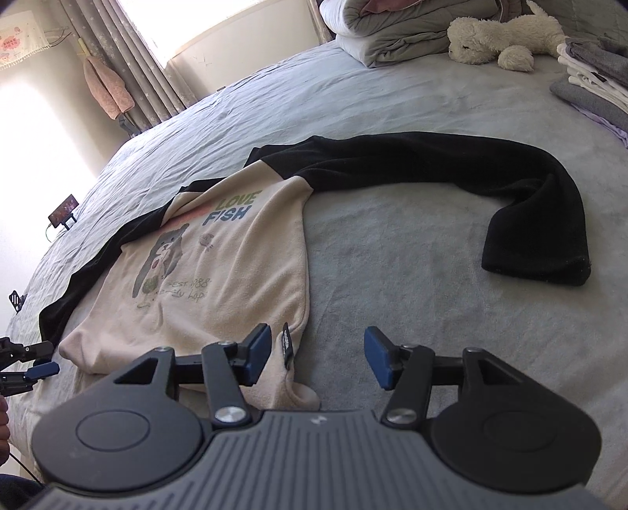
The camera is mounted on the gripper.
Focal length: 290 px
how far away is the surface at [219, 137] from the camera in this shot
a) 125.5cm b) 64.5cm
b
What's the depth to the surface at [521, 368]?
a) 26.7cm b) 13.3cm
b
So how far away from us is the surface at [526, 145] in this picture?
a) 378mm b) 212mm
b
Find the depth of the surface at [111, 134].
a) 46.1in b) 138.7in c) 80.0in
c
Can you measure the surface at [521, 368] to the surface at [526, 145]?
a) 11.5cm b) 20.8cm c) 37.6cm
b
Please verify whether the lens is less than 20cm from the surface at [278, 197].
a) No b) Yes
a
